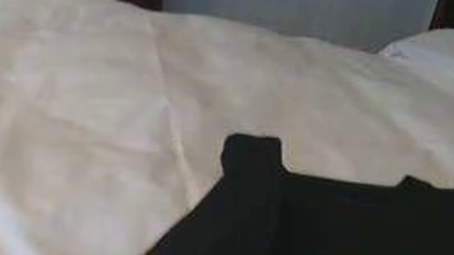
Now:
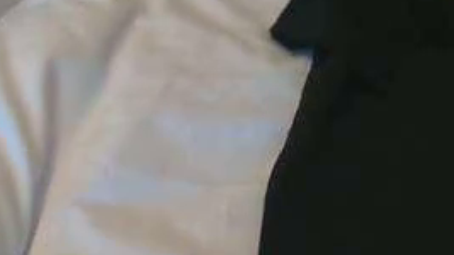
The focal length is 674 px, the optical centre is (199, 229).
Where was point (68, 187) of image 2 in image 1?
out of view
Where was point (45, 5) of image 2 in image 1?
out of view
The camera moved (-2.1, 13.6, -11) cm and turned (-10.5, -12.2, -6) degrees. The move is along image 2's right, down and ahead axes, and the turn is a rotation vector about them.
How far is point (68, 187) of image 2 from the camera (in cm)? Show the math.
Same point in image 1: out of view, so can't triangulate
Depth ≈ 41.2 cm
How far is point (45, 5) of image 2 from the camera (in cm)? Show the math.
Same point in image 1: out of view, so can't triangulate
Depth ≈ 55.7 cm
